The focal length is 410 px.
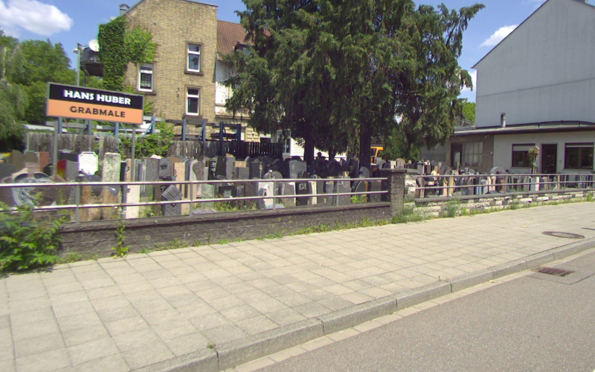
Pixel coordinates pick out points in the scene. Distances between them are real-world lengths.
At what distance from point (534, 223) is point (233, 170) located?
8.13 m

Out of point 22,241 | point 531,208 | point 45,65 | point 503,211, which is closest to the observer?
point 22,241

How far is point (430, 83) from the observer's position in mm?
13073

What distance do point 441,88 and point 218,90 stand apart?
2101 centimetres

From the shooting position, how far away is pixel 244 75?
17.7m

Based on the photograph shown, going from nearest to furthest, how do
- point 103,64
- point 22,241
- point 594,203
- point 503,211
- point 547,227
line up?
point 22,241 → point 547,227 → point 503,211 → point 594,203 → point 103,64

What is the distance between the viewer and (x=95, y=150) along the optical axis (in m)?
18.4

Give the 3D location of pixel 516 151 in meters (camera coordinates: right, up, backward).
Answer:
(14.79, 2.22, -26.46)

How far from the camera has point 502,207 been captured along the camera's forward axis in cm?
1145

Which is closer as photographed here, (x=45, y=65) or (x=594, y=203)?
(x=594, y=203)

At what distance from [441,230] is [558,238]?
2.16m

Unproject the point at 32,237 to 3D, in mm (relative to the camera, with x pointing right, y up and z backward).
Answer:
(-2998, -550, -4876)

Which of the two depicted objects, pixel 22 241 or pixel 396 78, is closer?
pixel 22 241

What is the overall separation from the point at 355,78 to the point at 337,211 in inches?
276

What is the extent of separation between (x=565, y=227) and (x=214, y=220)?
7.78 m

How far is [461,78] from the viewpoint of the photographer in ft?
43.0

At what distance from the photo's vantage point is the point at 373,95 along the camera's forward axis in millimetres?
14010

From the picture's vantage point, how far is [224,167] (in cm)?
1289

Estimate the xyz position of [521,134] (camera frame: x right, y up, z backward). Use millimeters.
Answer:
(14905, 3260, -25911)

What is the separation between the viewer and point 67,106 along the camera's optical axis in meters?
11.8

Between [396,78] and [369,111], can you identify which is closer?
[369,111]

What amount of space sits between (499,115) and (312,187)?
28.6m

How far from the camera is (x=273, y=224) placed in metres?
6.97
